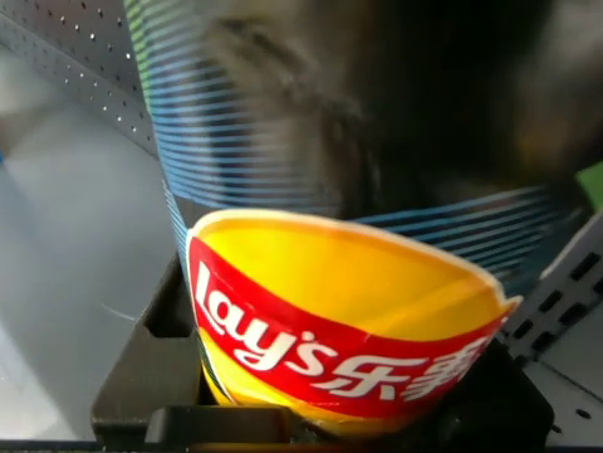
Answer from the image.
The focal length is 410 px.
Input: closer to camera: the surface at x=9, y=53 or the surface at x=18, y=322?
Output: The closer one is the surface at x=18, y=322.
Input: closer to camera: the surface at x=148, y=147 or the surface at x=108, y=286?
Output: The closer one is the surface at x=108, y=286.
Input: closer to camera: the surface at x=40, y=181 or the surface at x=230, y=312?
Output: The closer one is the surface at x=230, y=312.
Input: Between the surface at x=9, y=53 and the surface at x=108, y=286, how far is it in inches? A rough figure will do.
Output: I'd say 15 in.
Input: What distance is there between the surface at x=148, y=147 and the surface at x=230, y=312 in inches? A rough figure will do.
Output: Somewhere around 13 in.
